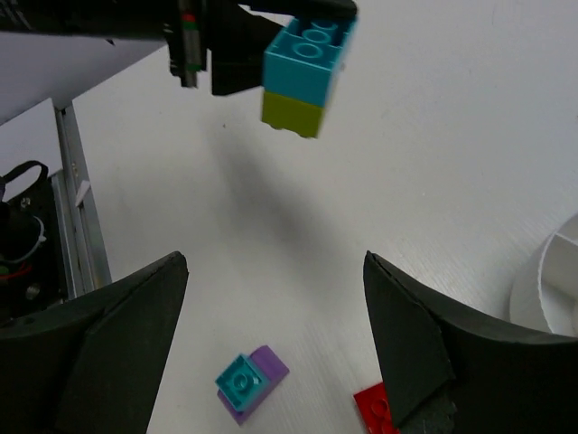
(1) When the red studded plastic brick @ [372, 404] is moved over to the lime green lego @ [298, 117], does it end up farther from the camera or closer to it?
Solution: closer
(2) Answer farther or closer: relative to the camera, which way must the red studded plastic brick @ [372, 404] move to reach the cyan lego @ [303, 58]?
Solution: closer
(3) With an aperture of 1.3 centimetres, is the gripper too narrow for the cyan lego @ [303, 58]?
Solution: yep
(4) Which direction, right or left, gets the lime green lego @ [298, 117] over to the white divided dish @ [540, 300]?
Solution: right
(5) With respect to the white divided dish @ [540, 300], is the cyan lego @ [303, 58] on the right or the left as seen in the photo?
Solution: left
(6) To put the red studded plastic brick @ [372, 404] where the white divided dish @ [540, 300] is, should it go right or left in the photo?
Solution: right
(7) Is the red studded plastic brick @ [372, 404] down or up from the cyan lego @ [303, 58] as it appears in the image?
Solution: down
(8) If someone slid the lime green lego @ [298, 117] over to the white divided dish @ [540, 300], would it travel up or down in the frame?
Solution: down
